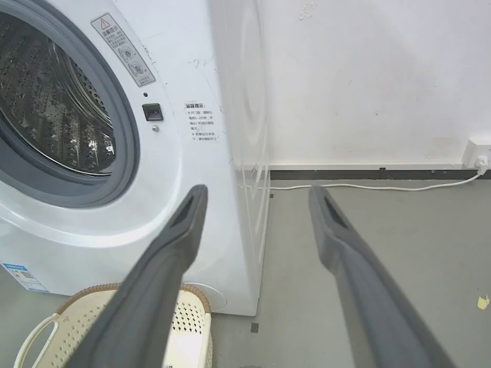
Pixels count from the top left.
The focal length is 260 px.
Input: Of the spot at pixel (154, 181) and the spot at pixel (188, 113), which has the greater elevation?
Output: the spot at pixel (188, 113)
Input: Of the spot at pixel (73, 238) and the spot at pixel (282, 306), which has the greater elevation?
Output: the spot at pixel (73, 238)
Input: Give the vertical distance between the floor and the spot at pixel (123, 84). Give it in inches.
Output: ~20.2 inches
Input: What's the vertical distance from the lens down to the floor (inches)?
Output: ~23.2 inches
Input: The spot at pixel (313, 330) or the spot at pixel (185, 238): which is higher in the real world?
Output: the spot at pixel (185, 238)
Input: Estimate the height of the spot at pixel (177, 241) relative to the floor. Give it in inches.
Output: ~20.8 inches
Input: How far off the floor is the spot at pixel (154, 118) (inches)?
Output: ~18.5 inches
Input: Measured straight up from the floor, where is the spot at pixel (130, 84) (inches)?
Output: ~20.2 inches
